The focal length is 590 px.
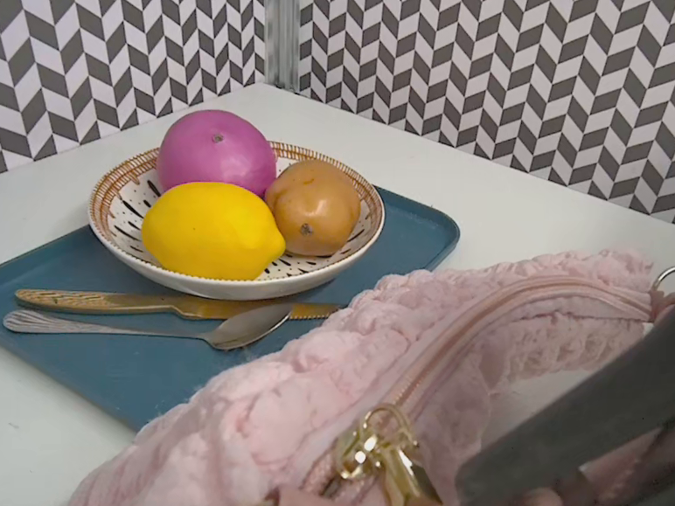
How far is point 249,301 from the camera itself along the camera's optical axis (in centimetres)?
36.3

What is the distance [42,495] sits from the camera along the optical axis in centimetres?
26.5

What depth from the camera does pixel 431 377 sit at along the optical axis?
0.133m

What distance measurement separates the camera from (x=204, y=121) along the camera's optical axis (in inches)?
15.95

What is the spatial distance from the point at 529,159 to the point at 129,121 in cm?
42.5

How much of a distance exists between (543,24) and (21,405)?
0.558 m

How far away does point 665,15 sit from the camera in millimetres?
546

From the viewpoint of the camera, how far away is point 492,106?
2.164 ft

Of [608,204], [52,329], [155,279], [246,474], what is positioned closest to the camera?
[246,474]

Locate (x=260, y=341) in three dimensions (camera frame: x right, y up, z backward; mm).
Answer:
(-43, -51, -344)

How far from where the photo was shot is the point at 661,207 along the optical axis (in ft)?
1.970

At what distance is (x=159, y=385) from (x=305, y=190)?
146mm

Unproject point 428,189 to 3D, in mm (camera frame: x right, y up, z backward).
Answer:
(87, 52, -546)

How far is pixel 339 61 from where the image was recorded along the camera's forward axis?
74.3 centimetres

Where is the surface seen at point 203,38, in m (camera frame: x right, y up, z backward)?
(-0.141, 0.212, -0.654)

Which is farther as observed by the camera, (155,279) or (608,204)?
(608,204)

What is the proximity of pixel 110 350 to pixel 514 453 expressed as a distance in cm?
29.0

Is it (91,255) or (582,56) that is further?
(582,56)

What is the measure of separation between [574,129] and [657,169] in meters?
0.091

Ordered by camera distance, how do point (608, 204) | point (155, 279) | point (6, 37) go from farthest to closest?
point (608, 204), point (6, 37), point (155, 279)

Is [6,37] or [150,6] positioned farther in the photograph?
[150,6]

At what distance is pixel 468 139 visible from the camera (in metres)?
0.689

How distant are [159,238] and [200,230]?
2.5 centimetres
